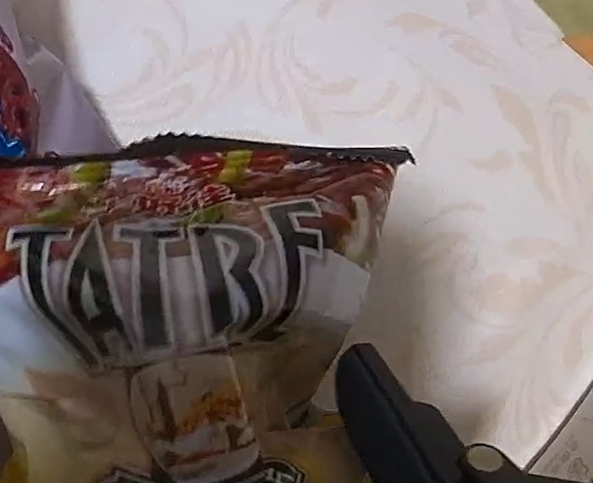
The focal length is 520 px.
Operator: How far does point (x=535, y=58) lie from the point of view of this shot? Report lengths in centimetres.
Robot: about 15.8cm
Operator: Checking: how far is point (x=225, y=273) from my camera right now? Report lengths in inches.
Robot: about 3.4in
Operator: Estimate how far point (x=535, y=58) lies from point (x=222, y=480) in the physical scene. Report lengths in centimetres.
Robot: about 15.9cm
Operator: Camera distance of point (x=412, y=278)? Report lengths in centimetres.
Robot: about 14.9cm
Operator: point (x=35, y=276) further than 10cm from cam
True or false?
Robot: false
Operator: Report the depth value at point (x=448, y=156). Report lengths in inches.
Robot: about 5.9in
